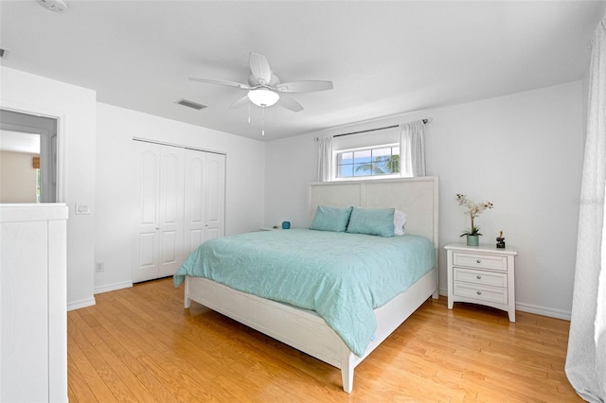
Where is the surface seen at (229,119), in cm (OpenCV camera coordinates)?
(-112, -125, 426)

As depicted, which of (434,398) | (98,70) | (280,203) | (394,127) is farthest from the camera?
(280,203)

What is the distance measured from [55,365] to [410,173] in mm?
3858

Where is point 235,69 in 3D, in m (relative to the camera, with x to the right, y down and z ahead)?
(-0.63, -1.23, 2.59)

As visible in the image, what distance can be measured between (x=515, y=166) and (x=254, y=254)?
306 cm

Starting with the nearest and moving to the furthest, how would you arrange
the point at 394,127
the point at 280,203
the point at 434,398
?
the point at 434,398 → the point at 394,127 → the point at 280,203

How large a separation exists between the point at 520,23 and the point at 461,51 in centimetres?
42

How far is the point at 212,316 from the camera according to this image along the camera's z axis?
114 inches

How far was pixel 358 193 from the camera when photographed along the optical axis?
4223 mm

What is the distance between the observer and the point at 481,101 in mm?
3375

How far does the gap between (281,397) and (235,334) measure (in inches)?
37.2

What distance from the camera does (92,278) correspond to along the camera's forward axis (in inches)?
126

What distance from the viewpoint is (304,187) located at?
16.9ft

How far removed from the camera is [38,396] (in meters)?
0.84

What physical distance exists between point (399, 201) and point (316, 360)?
244 centimetres

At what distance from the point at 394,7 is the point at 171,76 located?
214 cm

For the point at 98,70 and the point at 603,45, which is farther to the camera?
the point at 98,70

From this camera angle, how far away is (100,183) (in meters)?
3.61

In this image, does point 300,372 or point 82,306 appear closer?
point 300,372

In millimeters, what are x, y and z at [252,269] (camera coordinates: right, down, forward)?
(-435, 581, 2395)

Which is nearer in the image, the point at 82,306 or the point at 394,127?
the point at 82,306

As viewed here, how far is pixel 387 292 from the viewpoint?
2201 mm

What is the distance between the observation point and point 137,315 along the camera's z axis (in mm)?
2889
